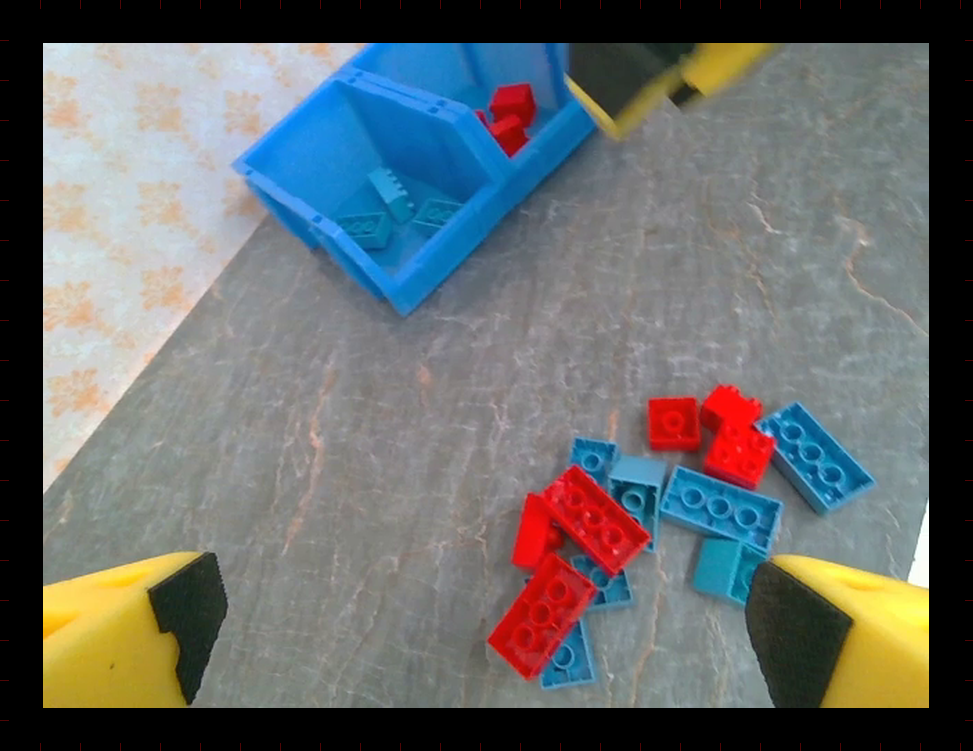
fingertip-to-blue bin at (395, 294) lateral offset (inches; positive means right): -3
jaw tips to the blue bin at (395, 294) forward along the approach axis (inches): 15
